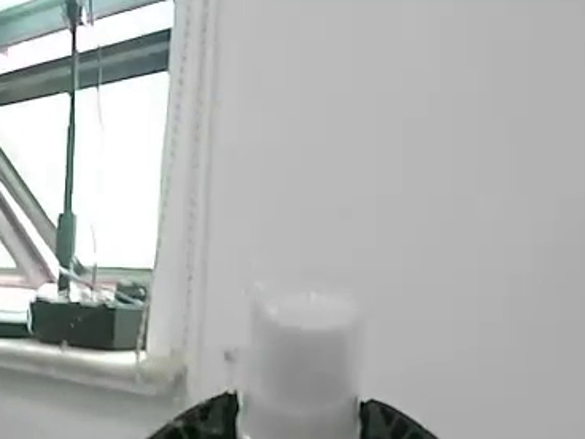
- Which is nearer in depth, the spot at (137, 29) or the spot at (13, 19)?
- The spot at (137, 29)
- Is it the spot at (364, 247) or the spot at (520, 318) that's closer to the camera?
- The spot at (520, 318)
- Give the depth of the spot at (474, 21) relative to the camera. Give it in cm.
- 56.4 centimeters
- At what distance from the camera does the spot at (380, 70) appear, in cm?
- 61.2 centimeters
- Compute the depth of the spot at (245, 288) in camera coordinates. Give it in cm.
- 67.6 centimeters
